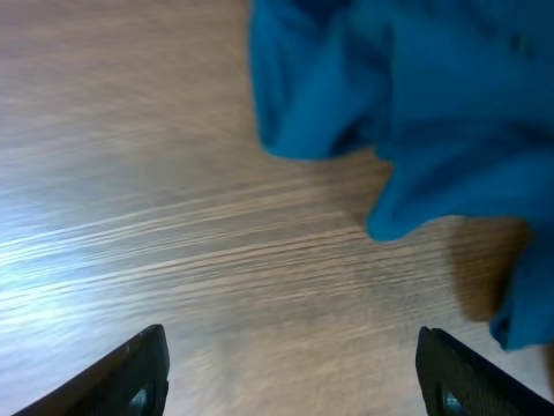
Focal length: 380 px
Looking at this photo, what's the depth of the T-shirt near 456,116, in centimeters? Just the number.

17.7

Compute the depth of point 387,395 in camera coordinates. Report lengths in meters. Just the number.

0.184

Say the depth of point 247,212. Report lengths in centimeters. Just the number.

18.8

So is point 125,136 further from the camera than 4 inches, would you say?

Yes

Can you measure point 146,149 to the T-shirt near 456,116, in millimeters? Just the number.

154

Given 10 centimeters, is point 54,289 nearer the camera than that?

No

